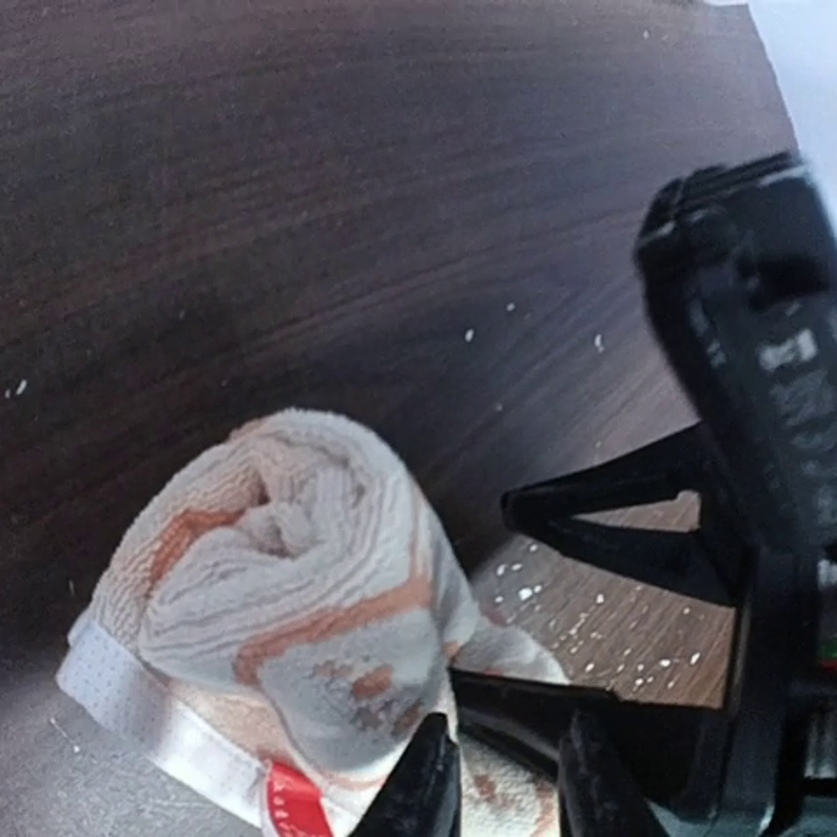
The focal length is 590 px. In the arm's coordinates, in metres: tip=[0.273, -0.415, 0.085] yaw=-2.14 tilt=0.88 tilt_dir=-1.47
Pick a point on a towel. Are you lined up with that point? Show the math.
Towel: pixel (271, 632)
Where the gripper would land if lowered straight down: (318, 644)
Offset right in the image ≈ -0.036 m
Offset up in the image ≈ 0.022 m
Image right, in the arm's axes = (cos(yaw), sin(yaw)) = (cos(-2.14), sin(-2.14)) = (-0.539, -0.842)
Image up, in the arm's axes = (-sin(yaw), cos(yaw)) = (0.842, -0.539)
Move = offset right × image right + offset up × image up = -0.036 × (-0.539, -0.842) + 0.022 × (0.842, -0.539) = (0.038, 0.018) m
New position = tip + move = (0.273, -0.415) + (0.038, 0.018) = (0.311, -0.397) m
Length of the move = √(0.038² + 0.018²) = 0.042 m
Lined up (within 0.02 m)? 0.042 ≥ 0.02, so no
